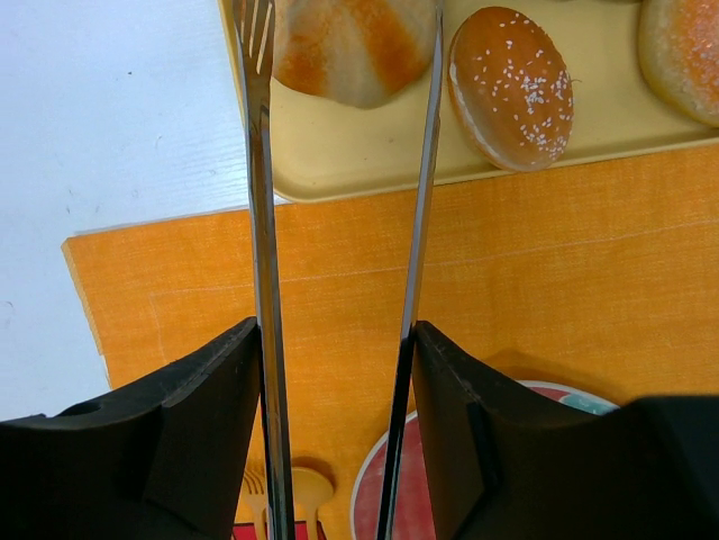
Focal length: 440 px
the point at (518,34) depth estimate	20 cm
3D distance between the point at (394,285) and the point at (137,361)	19 cm
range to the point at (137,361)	31 cm
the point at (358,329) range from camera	29 cm
